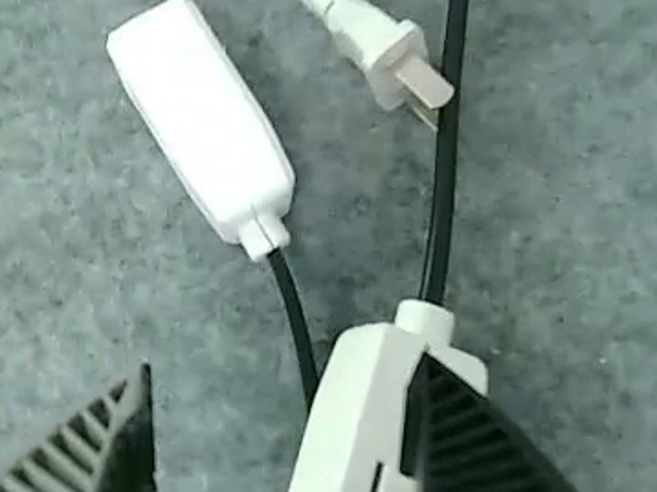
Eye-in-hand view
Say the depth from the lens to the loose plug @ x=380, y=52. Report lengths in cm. 18.2
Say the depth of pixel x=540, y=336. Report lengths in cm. 18.7
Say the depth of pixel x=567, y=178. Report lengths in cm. 19.7
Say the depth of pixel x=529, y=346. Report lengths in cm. 18.6
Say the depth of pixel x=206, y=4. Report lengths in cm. 20.7
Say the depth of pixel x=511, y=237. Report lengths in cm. 19.3
